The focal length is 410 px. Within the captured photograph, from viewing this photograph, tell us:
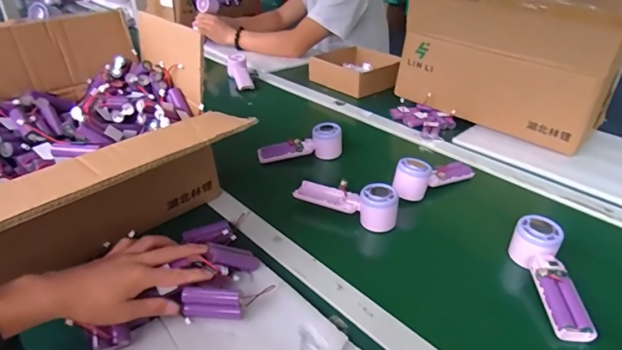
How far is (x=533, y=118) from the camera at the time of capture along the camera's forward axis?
0.80m

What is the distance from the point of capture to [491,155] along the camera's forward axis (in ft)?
2.69

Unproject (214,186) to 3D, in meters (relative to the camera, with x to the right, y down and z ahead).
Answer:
(-0.157, 0.019, 0.660)

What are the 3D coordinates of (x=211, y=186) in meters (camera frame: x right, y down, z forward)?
(-0.160, 0.019, 0.652)

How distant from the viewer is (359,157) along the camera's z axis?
110.3cm

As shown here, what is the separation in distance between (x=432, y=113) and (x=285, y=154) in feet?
1.27

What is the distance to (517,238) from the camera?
0.55 meters

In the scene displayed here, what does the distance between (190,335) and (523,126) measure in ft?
2.38

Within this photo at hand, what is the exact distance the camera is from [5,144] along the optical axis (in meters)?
0.49

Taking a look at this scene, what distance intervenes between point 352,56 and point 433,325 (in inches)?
34.61

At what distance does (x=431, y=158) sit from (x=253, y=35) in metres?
0.78

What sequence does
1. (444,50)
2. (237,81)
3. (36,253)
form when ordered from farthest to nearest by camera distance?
(237,81) → (444,50) → (36,253)

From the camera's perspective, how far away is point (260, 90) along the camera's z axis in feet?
3.81

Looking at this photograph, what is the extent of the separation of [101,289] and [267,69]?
93.9cm

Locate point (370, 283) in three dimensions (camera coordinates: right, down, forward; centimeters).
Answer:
(9.0, 16.4, 61.8)

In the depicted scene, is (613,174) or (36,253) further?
(613,174)

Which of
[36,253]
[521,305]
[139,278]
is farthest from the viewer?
[521,305]

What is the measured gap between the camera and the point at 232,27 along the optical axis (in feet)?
4.45

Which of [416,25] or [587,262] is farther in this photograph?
[416,25]

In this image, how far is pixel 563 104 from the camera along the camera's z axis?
75.3 cm

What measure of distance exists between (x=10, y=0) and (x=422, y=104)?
2007mm

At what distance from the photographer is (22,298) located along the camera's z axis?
36.1cm

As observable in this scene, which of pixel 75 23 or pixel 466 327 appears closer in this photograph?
pixel 466 327
